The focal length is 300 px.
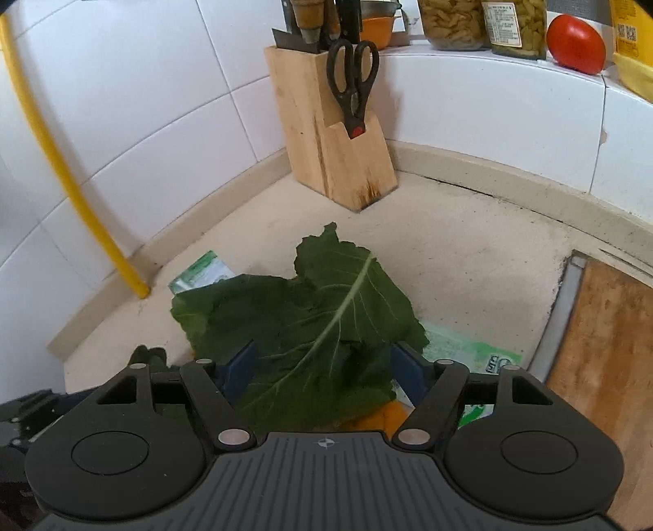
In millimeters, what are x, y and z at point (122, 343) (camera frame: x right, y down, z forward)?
(-255, 86, 317)

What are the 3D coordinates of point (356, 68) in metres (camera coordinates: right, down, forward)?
(0.032, -0.210, 0.256)

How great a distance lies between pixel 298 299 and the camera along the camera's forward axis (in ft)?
0.723

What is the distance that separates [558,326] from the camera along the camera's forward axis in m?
0.191

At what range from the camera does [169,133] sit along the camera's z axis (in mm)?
350

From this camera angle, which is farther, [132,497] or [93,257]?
[93,257]

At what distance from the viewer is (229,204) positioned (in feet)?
1.473

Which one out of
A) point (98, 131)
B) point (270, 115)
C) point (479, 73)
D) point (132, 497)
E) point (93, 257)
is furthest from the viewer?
point (270, 115)

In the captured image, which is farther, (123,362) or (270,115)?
(270,115)

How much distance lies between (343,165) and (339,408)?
0.882 ft

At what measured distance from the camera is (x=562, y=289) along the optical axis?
0.213m

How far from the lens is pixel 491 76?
24.1cm

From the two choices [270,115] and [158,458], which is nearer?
[158,458]

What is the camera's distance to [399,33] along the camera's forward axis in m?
0.364

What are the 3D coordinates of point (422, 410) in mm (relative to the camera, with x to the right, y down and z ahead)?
(24, 33, 66)

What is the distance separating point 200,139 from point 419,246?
0.334 meters

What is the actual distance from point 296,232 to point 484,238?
0.221 meters

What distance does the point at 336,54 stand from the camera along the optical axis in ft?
0.765

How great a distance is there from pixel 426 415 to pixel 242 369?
74 millimetres

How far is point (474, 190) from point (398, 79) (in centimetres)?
17.4

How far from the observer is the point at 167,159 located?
1.195 ft

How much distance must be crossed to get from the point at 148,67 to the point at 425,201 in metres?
0.408

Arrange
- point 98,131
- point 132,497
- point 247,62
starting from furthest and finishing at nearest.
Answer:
1. point 247,62
2. point 98,131
3. point 132,497
